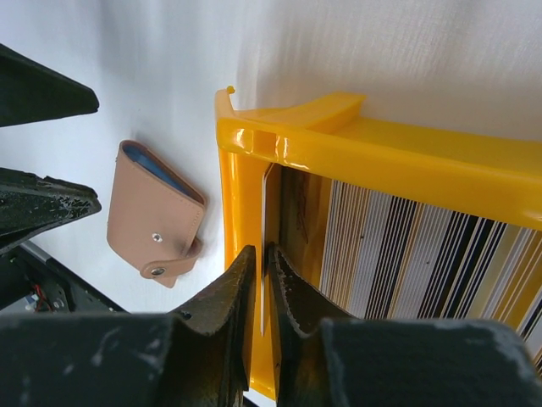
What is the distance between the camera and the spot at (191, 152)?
218 mm
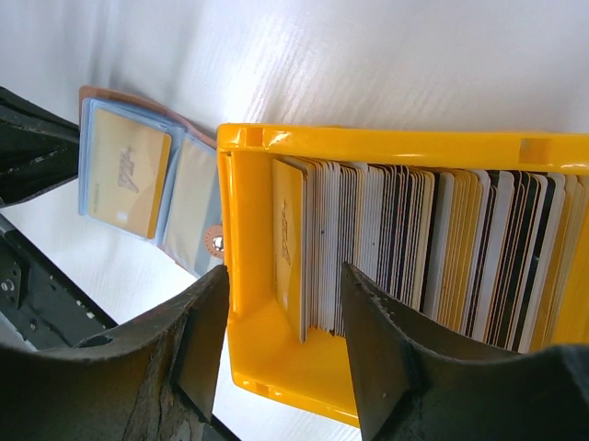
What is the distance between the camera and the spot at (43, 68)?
297 mm
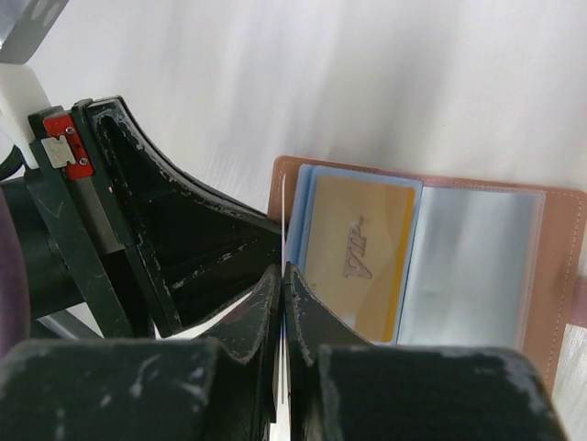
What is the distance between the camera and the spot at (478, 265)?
177 mm
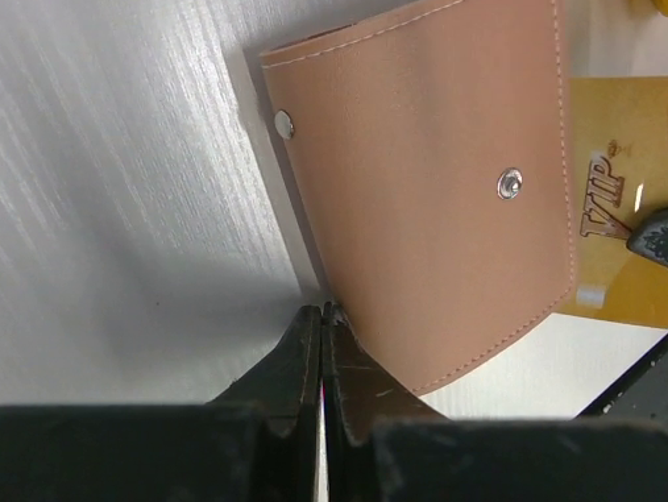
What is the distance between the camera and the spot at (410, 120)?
120 mm
